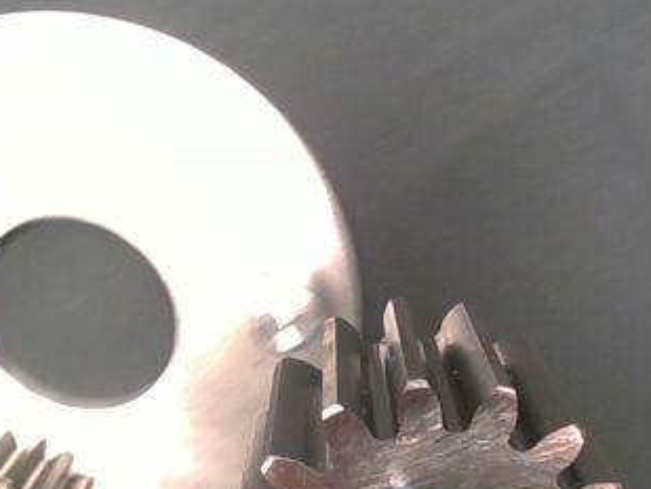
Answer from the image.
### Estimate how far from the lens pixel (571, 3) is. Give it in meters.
Close to 0.188 m.

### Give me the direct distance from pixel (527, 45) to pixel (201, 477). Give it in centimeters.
Close to 13.3 cm.

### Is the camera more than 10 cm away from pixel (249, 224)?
Yes

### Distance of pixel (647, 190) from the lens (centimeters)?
I'd say 19.7 cm.

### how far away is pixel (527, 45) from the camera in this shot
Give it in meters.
About 0.191 m.

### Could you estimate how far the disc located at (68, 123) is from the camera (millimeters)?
Roughly 189 mm from the viewpoint.

